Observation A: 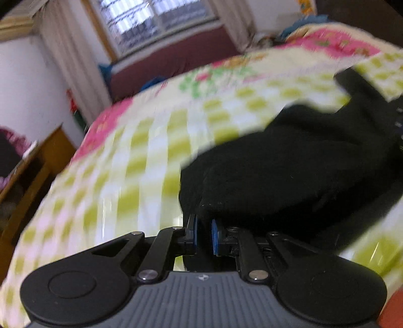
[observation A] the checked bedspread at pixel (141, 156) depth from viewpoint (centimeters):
43.8
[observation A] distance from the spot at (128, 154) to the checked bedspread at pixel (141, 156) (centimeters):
5.6
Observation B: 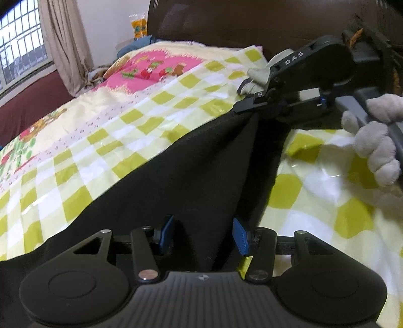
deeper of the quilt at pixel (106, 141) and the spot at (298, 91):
quilt at pixel (106, 141)
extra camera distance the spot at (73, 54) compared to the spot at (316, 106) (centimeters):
116.1
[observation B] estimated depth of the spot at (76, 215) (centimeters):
23.2
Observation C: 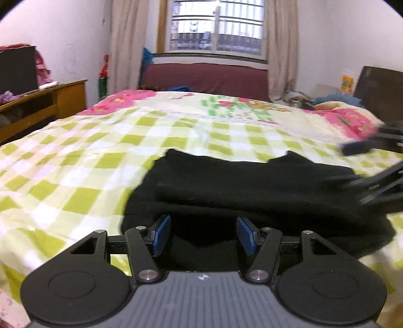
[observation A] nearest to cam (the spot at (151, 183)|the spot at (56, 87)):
spot at (151, 183)
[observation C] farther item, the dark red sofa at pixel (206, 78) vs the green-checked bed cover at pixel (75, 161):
dark red sofa
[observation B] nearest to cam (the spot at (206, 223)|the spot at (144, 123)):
spot at (206, 223)
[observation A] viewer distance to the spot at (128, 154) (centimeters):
46.7
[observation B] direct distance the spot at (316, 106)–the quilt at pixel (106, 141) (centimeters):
43.0
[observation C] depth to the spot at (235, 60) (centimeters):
203.5
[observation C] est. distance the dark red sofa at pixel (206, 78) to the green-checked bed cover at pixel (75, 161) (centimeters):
208.8
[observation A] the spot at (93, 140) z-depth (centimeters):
83.8
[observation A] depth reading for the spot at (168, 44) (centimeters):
182.2
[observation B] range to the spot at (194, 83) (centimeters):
56.3
